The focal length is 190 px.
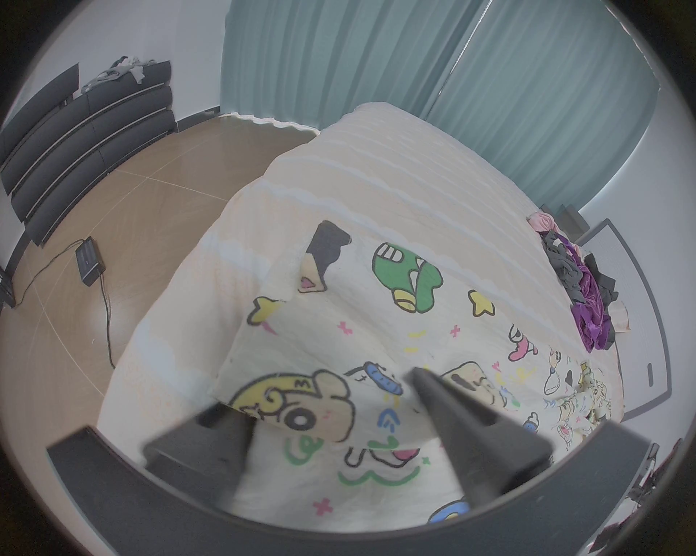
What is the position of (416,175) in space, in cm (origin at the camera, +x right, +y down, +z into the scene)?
(10.0, -14.9, 24.1)

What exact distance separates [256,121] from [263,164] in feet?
2.772

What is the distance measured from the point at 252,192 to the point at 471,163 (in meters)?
0.676

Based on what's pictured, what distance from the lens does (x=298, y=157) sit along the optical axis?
0.617 ft

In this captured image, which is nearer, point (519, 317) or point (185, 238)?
point (519, 317)

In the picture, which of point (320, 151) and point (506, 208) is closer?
point (320, 151)

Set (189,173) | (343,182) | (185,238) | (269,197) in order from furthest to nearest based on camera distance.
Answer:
(189,173)
(185,238)
(343,182)
(269,197)

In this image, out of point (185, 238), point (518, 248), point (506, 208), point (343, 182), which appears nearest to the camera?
point (343, 182)

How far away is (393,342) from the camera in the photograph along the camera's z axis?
0.103 m

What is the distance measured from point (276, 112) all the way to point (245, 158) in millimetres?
757

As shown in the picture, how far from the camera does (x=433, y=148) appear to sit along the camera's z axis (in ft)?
1.339

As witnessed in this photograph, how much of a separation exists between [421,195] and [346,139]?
14.9 centimetres

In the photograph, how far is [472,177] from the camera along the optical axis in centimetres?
38.0

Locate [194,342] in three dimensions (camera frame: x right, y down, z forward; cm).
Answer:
(-7.2, 3.0, 7.1)

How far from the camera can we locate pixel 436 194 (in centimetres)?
22.8

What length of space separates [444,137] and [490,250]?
2.519 ft

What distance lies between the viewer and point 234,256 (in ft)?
0.329

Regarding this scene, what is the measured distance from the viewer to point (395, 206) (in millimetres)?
175

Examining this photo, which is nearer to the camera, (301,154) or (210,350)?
(210,350)

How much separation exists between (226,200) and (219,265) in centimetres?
75.8

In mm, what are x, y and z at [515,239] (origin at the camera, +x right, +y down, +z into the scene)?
(305, -71, 266)

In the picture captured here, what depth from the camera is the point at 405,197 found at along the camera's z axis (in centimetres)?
19.2

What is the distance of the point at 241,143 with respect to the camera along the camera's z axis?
0.919 metres
